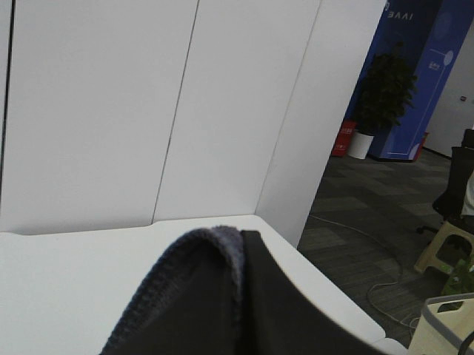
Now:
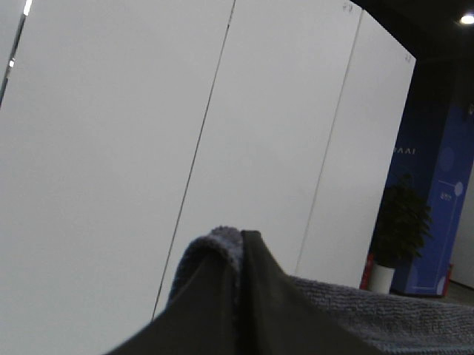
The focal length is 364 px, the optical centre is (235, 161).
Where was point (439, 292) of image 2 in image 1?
[411, 157]
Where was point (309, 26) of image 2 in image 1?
out of view
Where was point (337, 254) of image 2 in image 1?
[317, 114]
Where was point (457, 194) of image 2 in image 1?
[445, 64]
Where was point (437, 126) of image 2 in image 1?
out of view
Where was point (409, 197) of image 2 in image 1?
[397, 67]
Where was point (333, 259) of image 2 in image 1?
[313, 119]
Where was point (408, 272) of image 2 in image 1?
[385, 138]
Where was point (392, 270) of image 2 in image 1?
[371, 137]
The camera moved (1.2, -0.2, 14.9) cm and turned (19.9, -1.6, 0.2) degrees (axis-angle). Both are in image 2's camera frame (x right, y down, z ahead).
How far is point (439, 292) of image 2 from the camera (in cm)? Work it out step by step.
Match in image 1: (411, 157)
Lens distortion: small
Corrected for the turn = (411, 157) rotated by (-19.9, 1.6, -0.2) degrees = (435, 288)
Disparity in x = 435 - 439 = -4 px, too small to triangulate
Depth ≈ 588.0 cm
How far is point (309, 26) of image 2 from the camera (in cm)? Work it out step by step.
Match in image 1: out of view, so can't triangulate
Depth ≈ 101.4 cm
